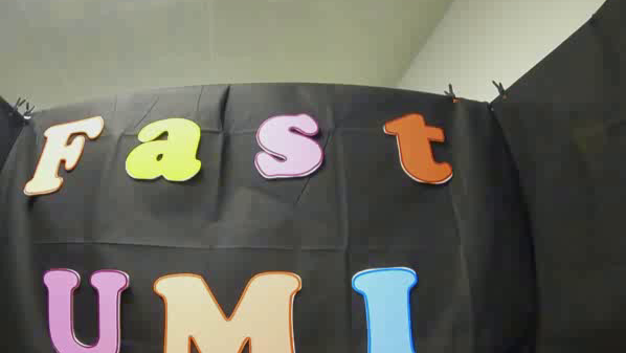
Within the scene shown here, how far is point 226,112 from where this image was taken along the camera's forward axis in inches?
41.12

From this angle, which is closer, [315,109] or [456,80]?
[315,109]

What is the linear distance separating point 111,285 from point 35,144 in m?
0.739

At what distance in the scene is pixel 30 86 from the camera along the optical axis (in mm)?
2089

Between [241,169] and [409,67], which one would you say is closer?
[241,169]

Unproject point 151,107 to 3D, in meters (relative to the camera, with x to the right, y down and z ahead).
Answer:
(-0.531, -0.296, 1.034)

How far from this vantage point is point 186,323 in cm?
66.4

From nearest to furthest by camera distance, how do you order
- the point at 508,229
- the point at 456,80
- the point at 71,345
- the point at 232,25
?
the point at 71,345 → the point at 508,229 → the point at 456,80 → the point at 232,25

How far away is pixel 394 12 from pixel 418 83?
24.38 inches

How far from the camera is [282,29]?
86.82 inches

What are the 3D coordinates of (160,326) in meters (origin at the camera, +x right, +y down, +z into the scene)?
(-0.356, 0.386, 0.648)

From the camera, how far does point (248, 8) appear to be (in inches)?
78.31

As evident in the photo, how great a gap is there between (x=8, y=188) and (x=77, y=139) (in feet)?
1.064

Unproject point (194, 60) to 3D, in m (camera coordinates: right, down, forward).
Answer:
(-0.853, -1.066, 2.344)

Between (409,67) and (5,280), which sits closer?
(5,280)

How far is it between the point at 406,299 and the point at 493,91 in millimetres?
1199

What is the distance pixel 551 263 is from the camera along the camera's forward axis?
0.757 metres

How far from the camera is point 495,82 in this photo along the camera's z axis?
1243mm

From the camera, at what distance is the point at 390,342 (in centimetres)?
67.2

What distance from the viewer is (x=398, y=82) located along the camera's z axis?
2.740m

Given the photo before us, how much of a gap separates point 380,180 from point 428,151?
0.220 metres

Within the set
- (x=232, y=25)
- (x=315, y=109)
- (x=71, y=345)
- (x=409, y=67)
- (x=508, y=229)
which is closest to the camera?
(x=71, y=345)

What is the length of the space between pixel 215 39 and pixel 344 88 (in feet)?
5.051
